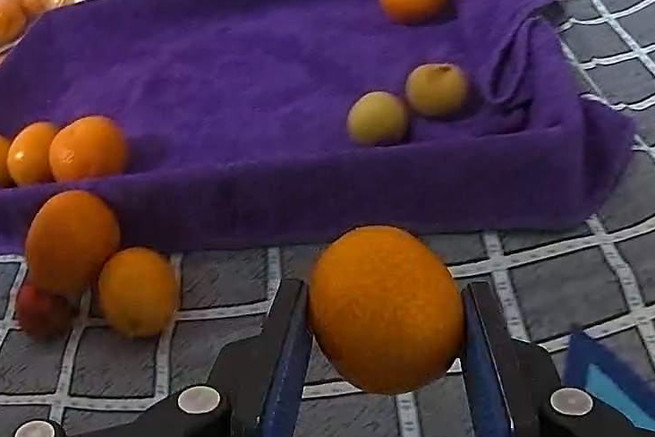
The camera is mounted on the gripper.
After trading the spots of the orange at (387, 316) and the red fruit at (44, 312), which way would the red fruit at (44, 312) have moved in the picture, left or right?
[1] right
[2] left
1
To get the red fruit at (44, 312) more centred, should the arm rotate the camera a bit right?
[1] no
[2] yes
1
If the gripper always grabs whichever remaining object is closest to the camera, would it grab the orange at (387, 316) later than the red fruit at (44, 312)?
[1] no
[2] yes
1
